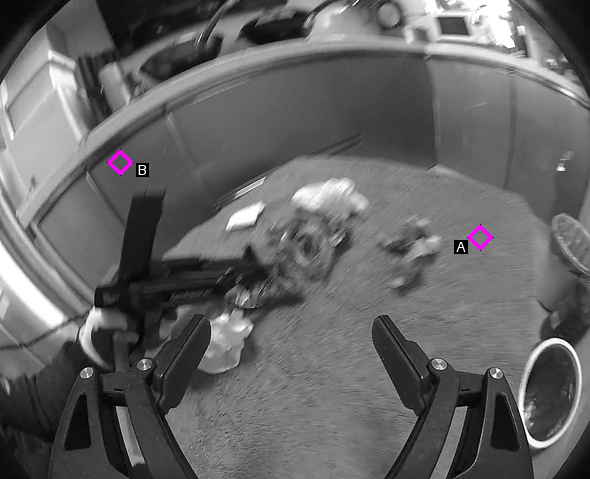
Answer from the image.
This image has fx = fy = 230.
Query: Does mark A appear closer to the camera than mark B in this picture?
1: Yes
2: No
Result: 1
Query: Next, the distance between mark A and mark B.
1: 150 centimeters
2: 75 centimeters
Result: 2
